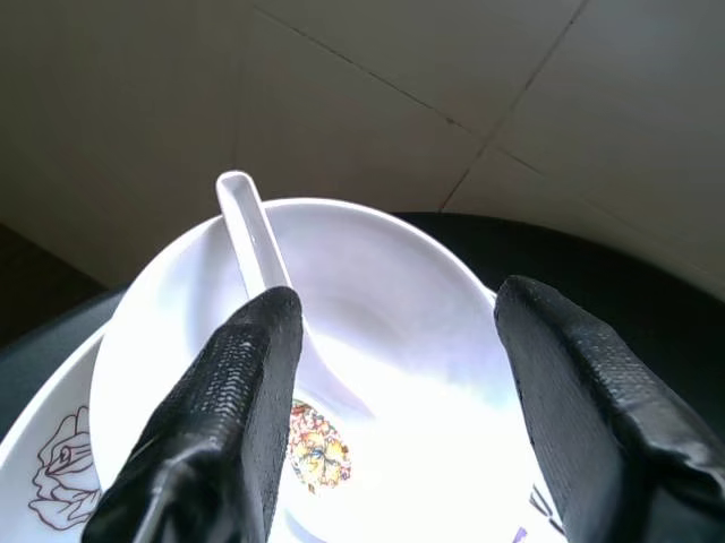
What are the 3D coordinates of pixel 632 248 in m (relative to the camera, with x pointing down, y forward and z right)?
(-0.013, 0.326, 0.192)

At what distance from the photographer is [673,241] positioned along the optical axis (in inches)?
12.13

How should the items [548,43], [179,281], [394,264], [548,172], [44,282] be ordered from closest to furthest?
[179,281] < [394,264] < [548,43] < [548,172] < [44,282]

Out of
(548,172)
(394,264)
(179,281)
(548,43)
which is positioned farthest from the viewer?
(548,172)

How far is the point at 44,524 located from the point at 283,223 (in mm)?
113

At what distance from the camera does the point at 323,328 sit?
0.613ft

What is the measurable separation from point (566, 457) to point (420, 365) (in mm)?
119

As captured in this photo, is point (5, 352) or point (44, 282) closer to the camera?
point (5, 352)

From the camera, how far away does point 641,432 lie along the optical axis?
0.056 meters

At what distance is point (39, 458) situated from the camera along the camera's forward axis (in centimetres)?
12.9

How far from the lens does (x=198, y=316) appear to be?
0.157 meters

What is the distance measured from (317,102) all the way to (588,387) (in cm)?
32.3

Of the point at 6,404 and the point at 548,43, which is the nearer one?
the point at 6,404

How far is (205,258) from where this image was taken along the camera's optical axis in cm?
15.5

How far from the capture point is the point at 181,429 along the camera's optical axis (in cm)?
5.7

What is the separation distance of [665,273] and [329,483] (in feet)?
0.910

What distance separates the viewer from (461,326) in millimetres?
183

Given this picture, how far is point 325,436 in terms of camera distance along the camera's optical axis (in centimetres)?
17.2

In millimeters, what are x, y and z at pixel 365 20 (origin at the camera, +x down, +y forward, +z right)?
(-153, 285, 1)

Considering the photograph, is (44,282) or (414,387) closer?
(414,387)

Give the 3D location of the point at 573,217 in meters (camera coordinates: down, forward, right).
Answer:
(-0.035, 0.327, 0.150)

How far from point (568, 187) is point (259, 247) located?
0.236 meters
